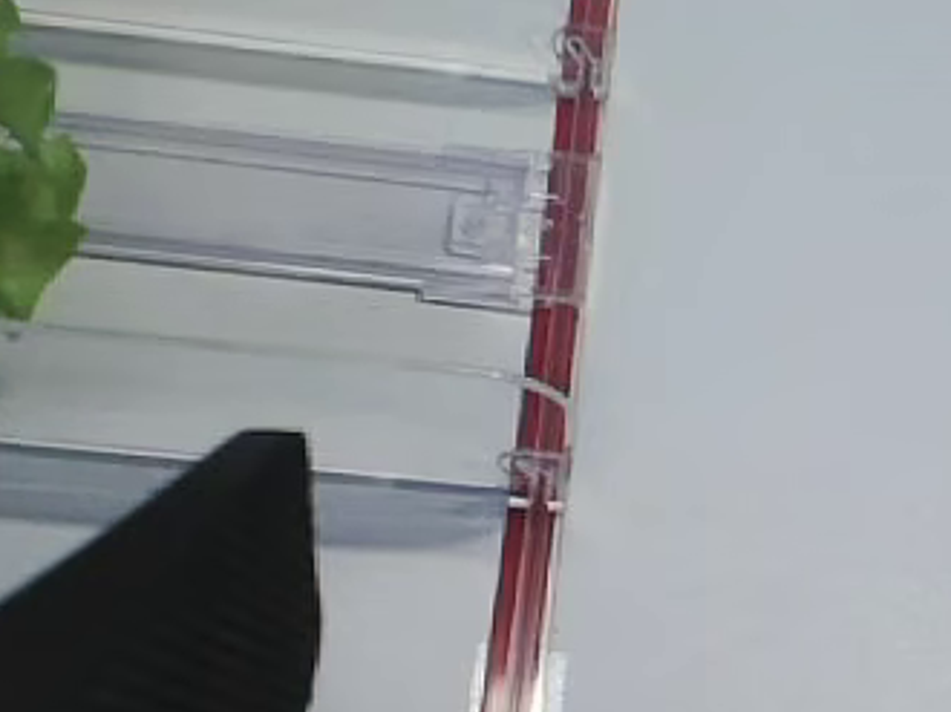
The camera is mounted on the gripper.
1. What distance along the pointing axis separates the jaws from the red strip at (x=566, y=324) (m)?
0.178 m.
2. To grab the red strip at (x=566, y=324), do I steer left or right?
Left.
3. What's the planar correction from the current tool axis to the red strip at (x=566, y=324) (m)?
Left 0.022 m; down 0.068 m.
